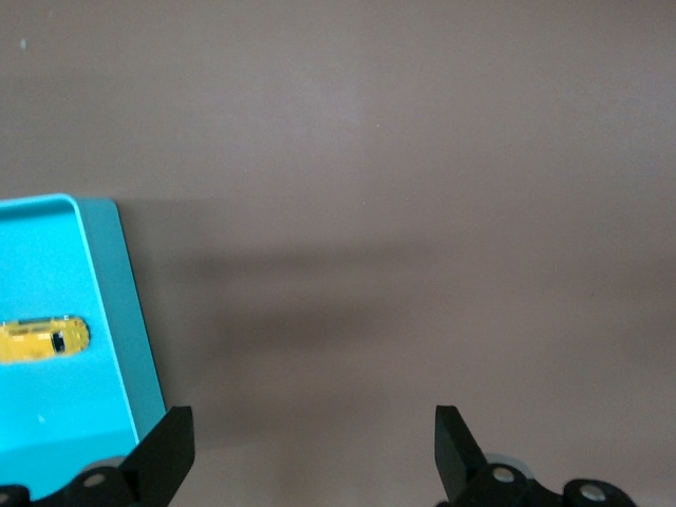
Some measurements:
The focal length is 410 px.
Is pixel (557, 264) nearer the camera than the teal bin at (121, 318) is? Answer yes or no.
no
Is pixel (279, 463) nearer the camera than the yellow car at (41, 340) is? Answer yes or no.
no
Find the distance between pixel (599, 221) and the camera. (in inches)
21.0 in or so.
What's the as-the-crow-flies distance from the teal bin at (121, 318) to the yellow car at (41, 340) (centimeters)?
~10.9 cm
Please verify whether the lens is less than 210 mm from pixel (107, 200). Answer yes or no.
no
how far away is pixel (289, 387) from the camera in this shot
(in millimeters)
Depth: 545 mm.
